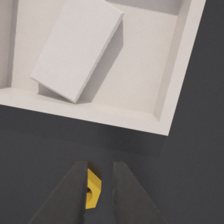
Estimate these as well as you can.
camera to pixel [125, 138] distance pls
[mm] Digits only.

165

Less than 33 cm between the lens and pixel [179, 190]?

Yes.

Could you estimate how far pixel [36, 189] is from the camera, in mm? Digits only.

174

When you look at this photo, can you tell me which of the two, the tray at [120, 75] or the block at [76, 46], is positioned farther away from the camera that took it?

tray

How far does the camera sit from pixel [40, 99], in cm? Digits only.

13.3

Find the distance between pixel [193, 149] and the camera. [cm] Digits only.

16.8

